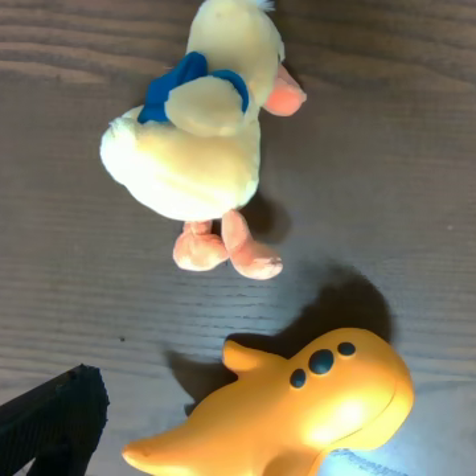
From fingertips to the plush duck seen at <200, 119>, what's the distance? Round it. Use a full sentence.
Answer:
The straight-line distance between the gripper tips and the plush duck seen at <200, 119> is 13 centimeters.
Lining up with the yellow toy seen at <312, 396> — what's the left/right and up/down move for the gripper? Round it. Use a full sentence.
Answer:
The lateral and vertical move bringing the gripper in line with the yellow toy seen at <312, 396> is 1 centimeter right and 9 centimeters down.
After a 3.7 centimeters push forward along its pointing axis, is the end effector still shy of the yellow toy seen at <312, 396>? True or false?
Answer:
True
